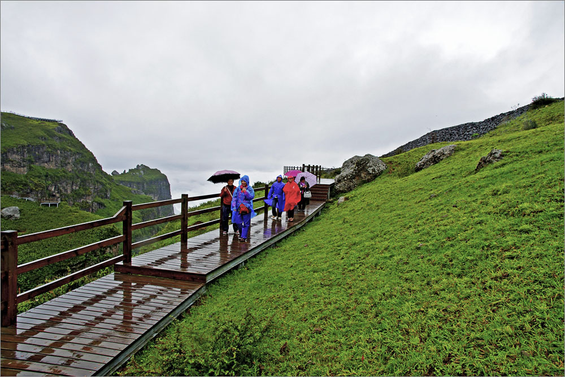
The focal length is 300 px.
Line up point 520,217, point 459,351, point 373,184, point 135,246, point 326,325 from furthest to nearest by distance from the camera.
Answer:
point 373,184
point 135,246
point 520,217
point 326,325
point 459,351

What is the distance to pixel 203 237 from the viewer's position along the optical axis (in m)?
10.5

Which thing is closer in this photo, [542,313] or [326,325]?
[542,313]

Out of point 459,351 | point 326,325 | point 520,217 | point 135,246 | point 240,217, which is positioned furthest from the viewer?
point 240,217

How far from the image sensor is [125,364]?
13.7 ft

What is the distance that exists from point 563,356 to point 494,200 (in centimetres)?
456

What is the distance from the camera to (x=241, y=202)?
30.2ft

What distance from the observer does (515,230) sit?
539 centimetres

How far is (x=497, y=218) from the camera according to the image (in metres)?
6.06

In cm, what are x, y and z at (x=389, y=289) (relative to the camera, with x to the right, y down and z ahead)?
(179, 169, 503)

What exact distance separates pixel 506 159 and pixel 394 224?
5.00 m

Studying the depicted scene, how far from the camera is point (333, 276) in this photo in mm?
6195

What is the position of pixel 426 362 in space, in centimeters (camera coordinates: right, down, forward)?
(168, 202, 348)

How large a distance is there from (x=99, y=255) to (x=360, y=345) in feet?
116

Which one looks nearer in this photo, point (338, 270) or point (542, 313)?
point (542, 313)

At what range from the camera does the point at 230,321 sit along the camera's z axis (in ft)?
15.5

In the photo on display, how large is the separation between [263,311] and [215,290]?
181 centimetres

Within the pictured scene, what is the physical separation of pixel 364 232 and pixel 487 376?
572 cm

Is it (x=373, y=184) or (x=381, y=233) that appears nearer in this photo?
(x=381, y=233)

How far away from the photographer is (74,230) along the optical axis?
5.58 metres

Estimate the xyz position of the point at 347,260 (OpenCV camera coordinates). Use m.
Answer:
(1.48, 1.64, 6.85)

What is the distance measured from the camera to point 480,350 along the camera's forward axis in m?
3.42

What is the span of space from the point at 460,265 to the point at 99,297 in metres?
6.60
